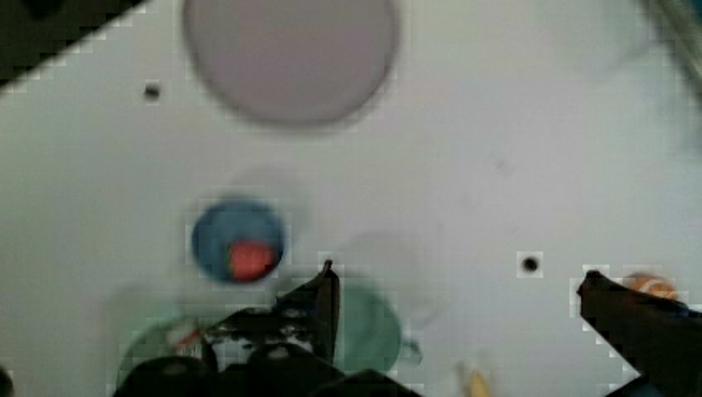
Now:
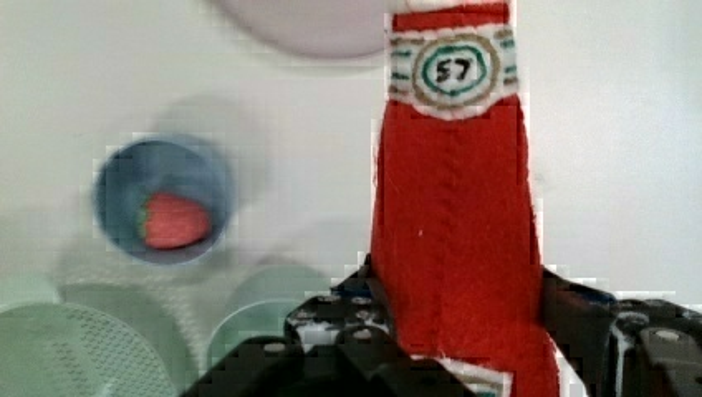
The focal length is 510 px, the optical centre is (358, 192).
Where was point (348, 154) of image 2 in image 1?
[346, 166]
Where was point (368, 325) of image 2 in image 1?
on the gripper
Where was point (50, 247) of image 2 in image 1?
[159, 291]
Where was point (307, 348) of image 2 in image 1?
on the gripper
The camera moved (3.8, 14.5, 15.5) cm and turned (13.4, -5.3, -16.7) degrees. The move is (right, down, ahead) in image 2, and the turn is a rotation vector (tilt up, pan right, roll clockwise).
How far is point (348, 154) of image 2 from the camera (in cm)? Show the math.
Match in image 1: (346, 166)
Lens distortion: small
Corrected for the turn = (346, 166) rotated by (-13.4, 5.3, 16.7) degrees = (384, 289)
Parallax in y = 289 - 154 = 135 px
Pixels from centre = 289 - 192 = 97 px
Depth = (focal length * move down - pixels from centre * move ahead) / parallax = (510 * 14.5 - 97 * 15.5) / 135 = (7395 - 1503.5) / 135 = 5891.5 / 135 = 43.6 cm
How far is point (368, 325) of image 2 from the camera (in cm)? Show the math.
Match in image 1: it moves with the camera, so can't triangulate
Estimated depth ~ 11.3 cm
